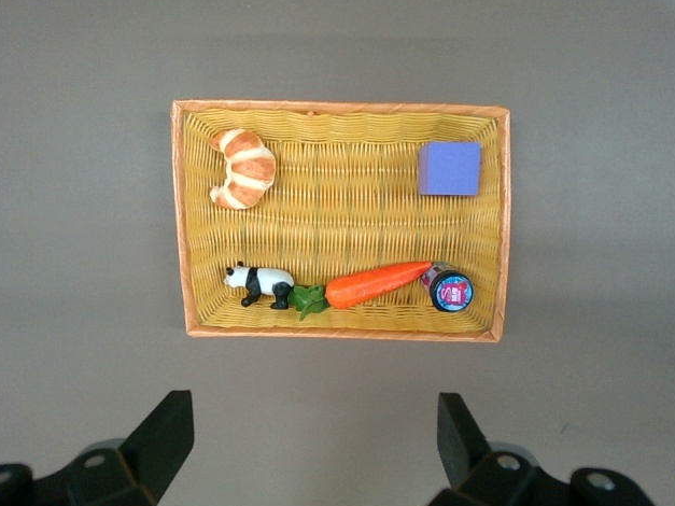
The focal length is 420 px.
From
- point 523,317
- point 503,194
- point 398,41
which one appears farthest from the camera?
point 523,317

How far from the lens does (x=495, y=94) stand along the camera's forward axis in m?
0.540

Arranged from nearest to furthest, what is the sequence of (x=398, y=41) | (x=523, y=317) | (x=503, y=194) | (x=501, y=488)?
(x=501, y=488) → (x=503, y=194) → (x=398, y=41) → (x=523, y=317)

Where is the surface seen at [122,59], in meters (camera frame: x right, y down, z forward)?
(-0.276, -0.248, 0.537)

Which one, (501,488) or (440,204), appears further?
(440,204)

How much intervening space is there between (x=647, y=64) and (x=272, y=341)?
2.016ft

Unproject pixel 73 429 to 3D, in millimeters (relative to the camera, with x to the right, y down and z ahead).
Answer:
(-382, 255, 598)

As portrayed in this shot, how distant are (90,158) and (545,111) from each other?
0.600 m

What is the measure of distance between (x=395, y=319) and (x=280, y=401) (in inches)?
8.12

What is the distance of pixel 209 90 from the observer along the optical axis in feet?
1.776

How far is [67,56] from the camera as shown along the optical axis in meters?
0.537

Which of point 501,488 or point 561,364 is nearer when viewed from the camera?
point 501,488

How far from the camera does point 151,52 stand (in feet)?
1.759

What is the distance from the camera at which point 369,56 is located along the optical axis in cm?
53.6

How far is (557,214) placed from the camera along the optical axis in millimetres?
558

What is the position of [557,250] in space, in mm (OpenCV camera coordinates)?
(300, -4, 564)

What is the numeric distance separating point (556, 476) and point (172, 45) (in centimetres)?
80.2

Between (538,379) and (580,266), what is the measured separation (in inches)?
6.69

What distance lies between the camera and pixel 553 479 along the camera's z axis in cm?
10.5

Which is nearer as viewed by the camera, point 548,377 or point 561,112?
point 561,112

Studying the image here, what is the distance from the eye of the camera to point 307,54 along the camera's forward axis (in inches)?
21.09

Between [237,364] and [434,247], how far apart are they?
0.318m

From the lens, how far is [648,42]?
0.532 m
